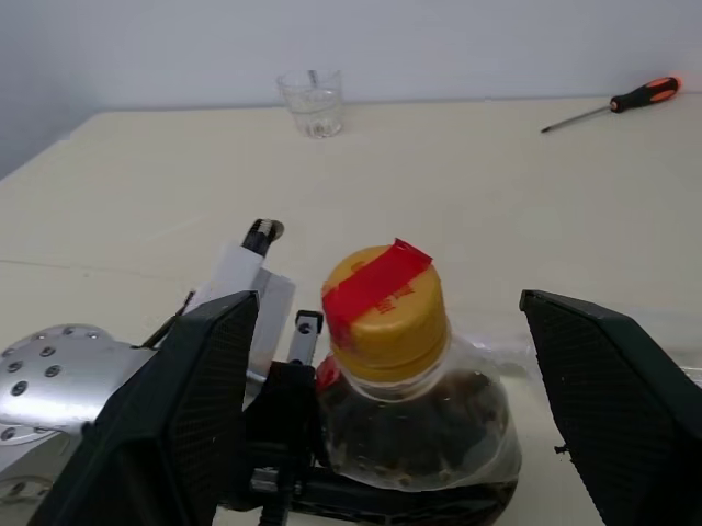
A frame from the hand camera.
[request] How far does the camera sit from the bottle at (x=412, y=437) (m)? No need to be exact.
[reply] approximately 0.11m
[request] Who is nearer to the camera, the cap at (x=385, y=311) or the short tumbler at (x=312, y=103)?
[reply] the cap
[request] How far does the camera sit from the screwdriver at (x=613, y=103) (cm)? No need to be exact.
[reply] approximately 53cm
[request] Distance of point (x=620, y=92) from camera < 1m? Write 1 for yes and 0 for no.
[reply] 1
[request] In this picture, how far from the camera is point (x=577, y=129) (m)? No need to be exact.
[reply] approximately 0.52m
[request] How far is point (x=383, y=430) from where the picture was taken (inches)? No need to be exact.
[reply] approximately 5in
